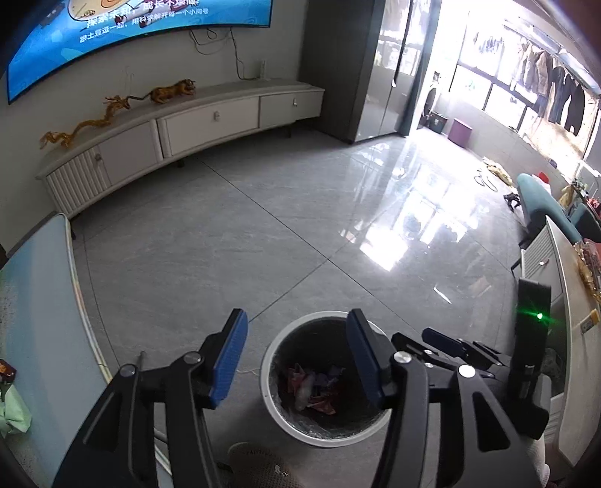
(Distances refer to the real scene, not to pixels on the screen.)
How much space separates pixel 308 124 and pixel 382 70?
74.9cm

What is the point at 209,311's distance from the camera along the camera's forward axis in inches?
25.53

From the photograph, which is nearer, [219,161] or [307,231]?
[307,231]

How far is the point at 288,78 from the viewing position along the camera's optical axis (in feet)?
4.65

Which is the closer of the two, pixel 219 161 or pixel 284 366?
pixel 284 366

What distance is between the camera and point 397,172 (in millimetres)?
1397

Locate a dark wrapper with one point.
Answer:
[6, 370]

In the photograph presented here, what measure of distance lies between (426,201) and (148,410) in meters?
1.48

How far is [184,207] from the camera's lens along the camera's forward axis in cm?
92.7

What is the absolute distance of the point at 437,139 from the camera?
2.33m

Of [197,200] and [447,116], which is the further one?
[447,116]

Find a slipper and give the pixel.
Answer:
(259, 466)

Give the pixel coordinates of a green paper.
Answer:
(13,411)

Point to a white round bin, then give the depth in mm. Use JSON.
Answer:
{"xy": [280, 415], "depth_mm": 285}

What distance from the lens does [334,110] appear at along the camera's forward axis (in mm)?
1449

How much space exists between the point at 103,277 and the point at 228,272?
20.53 inches

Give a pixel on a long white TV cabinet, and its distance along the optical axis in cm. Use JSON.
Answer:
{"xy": [180, 128], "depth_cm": 89.9}

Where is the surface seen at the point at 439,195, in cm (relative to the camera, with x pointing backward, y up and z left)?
(-131.1, 38.8, -95.5)

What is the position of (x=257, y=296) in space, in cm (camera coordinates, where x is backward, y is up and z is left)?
(-70.5, -13.6, 12.5)

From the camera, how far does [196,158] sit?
121.6 centimetres

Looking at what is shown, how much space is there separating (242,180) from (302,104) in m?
0.75

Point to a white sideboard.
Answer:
(564, 300)

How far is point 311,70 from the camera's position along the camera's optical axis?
1349 mm
